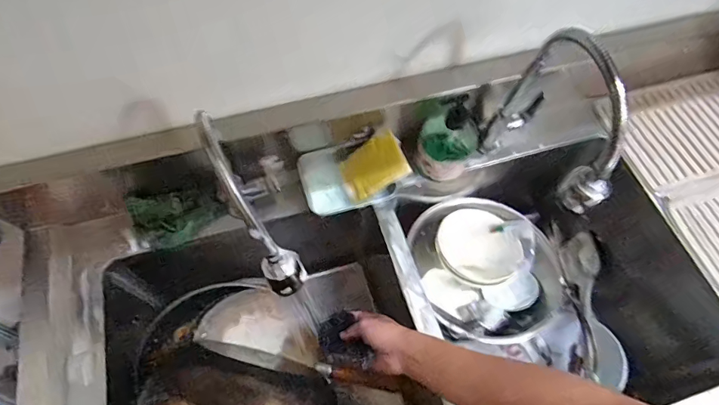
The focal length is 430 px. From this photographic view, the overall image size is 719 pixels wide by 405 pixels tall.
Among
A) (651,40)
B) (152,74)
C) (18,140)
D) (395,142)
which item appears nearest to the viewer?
(395,142)

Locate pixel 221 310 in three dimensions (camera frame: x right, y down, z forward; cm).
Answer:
(-23.4, 18.4, 72.5)

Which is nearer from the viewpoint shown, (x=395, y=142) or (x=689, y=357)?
(x=395, y=142)

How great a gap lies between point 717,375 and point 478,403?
47.3 centimetres

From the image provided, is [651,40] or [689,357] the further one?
[651,40]

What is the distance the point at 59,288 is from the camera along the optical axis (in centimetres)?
58.0

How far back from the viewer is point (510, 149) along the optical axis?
28.38 inches

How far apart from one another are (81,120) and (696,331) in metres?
1.087

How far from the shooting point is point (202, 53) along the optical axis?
0.814 m

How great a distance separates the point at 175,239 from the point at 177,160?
0.115 meters

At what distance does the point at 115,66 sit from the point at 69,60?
0.070m

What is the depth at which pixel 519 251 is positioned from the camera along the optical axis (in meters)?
0.758

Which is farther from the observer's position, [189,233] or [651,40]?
[651,40]

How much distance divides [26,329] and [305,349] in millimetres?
381

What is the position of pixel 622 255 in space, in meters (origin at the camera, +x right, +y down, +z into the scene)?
(0.487, 0.097, 0.789)

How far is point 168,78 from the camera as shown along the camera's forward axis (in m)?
0.816

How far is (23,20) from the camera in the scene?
70.2 cm

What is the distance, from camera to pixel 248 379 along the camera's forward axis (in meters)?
0.458

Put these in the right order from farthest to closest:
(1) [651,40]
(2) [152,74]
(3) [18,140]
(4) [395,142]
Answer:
(1) [651,40] > (2) [152,74] > (3) [18,140] > (4) [395,142]

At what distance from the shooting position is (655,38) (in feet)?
3.329

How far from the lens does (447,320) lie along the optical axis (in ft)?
2.210

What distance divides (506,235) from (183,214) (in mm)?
539

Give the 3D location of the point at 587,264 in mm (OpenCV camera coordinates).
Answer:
(452, 123, 844)
